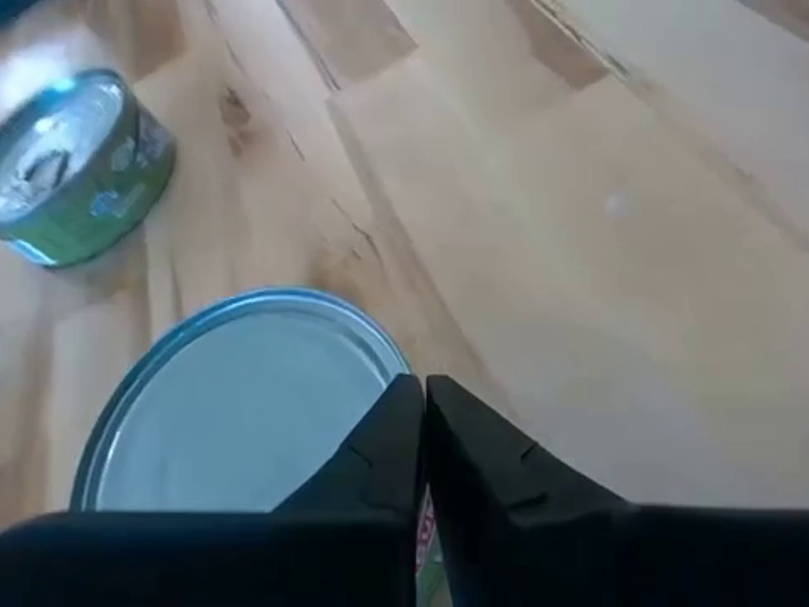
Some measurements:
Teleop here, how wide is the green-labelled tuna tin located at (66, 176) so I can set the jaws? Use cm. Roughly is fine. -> 7 cm.
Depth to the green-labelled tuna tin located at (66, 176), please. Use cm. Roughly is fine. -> 20 cm.
